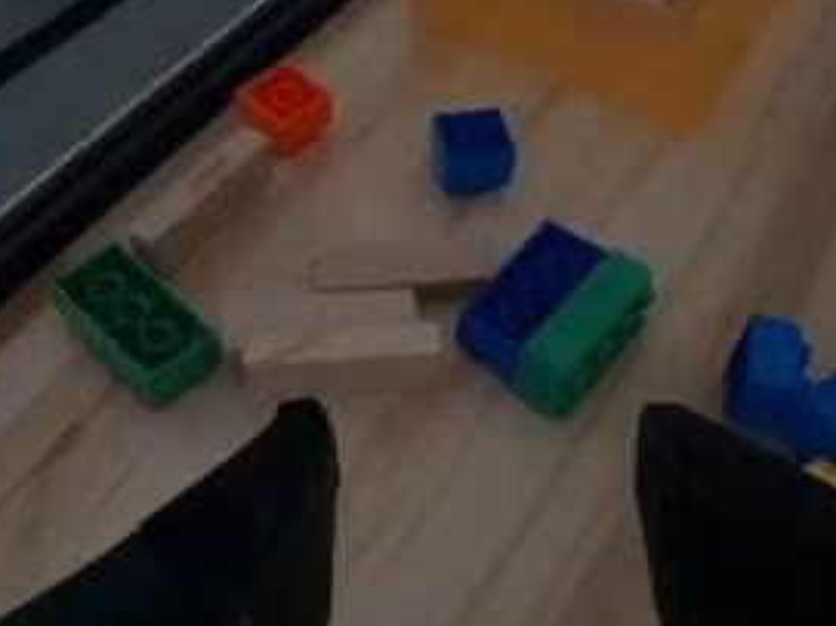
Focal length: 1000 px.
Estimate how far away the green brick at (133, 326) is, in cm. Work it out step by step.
True span ≈ 3.7 cm
Opposite edges: (101, 360), (170, 290)
Apparent span = sqrt((170 - 101)^2 + (360 - 290)^2) = 98 px
Depth = focal length * true span / apparent span = 1000 * 3.7 / 98 = 37.8 cm
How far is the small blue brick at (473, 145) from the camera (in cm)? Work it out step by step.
True span ≈ 3.6 cm
Opposite edges: (473, 112), (473, 192)
Apparent span = 192 - 112 = 80 px
Depth = focal length * true span / apparent span = 1000 * 3.6 / 80 = 45.0 cm
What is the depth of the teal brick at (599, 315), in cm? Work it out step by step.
True span ≈ 6.9 cm
Opposite edges: (528, 403), (642, 265)
Apparent span = sqrt((642 - 528)^2 + (403 - 265)^2) = 179 px
Depth = focal length * true span / apparent span = 1000 * 6.9 / 179 = 38.5 cm
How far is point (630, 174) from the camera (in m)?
0.465
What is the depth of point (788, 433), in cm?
36.2
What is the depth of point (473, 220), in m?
0.442
